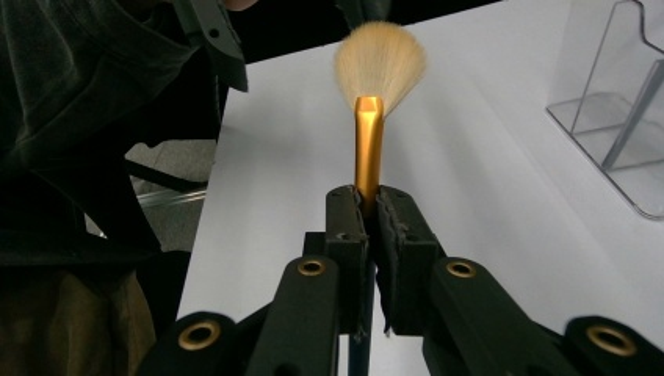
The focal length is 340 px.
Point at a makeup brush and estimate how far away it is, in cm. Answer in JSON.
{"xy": [379, 58], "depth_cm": 8.5}
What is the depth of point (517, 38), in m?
0.378
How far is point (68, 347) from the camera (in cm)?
28.5
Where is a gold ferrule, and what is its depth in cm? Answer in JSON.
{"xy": [370, 121], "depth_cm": 8.4}
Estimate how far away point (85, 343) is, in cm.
29.1
